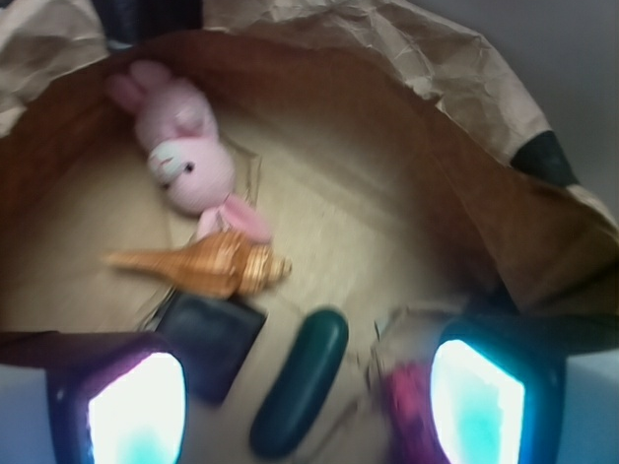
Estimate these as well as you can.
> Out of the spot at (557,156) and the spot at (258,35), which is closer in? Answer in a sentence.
Of the spot at (557,156) and the spot at (258,35), the lower depth value goes to the spot at (557,156).
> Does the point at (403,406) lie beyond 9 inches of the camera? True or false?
false
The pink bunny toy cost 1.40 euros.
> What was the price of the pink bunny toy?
The pink bunny toy cost 1.40 euros.
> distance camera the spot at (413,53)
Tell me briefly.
The depth of the spot at (413,53) is 5.1 inches.
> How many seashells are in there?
There is one seashell.
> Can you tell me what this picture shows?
Looking down into what seems to be a brown paper bag, you can see a pink bunny toy, a spiral seashell, a black block-like object, a dark green capsule-shaped object and a partly hidden pinkish-red item, with two glowing gripper fingertips at the bottom edge.
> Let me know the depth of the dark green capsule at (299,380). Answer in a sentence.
From where the picture was taken, the dark green capsule at (299,380) is about 5.9 inches away.
